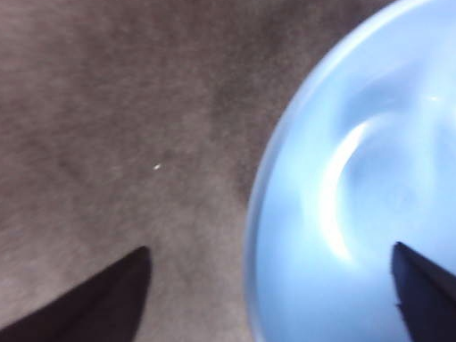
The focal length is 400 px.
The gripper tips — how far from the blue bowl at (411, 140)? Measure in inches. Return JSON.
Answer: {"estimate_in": 2.5}
